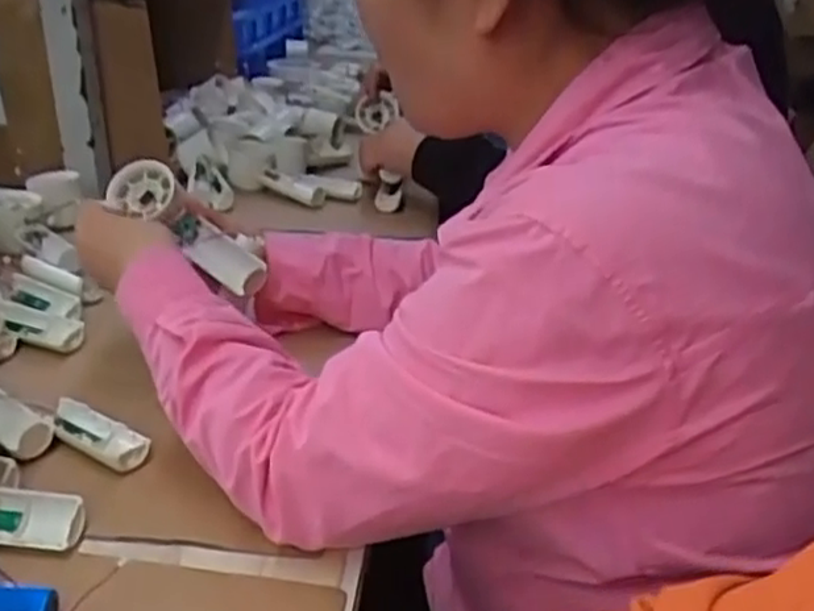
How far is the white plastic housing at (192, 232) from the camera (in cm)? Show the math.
Edges: (113, 175), (265, 279)
Real size ≈ 14.9 cm
Apparent size = √((265 − 113)² + (279 − 175)²) = 184 px
Focal length ≈ 840 px
Depth = focal length × real size / apparent size = 840 × 14.9 / 184 = 68.0 cm
